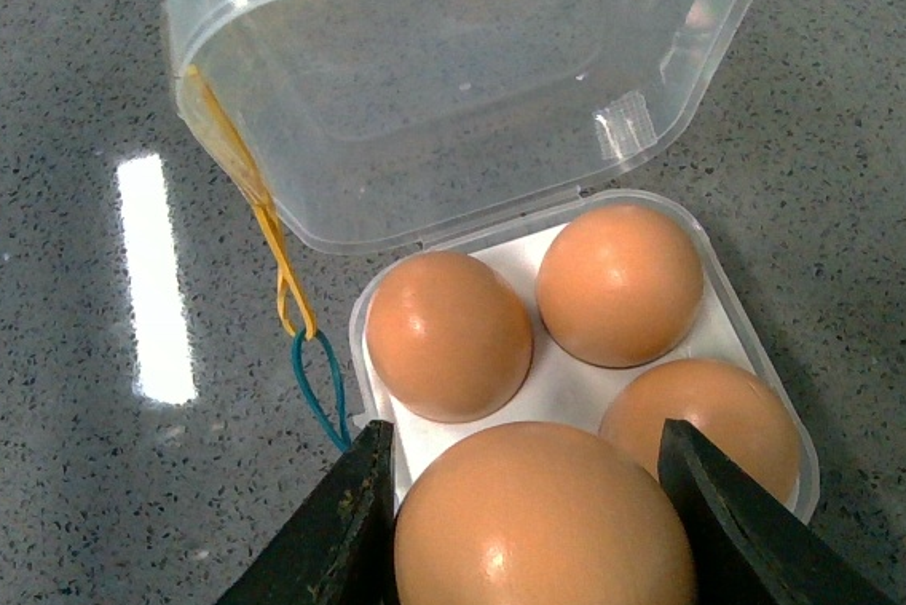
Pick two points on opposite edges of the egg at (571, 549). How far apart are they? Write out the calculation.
True span ≈ 3.7 cm
Edge pixels: (394, 549), (688, 549)
Span in the image = 688 - 394 = 294 px
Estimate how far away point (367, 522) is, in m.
0.08
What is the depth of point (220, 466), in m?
0.20
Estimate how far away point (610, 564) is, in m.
0.07
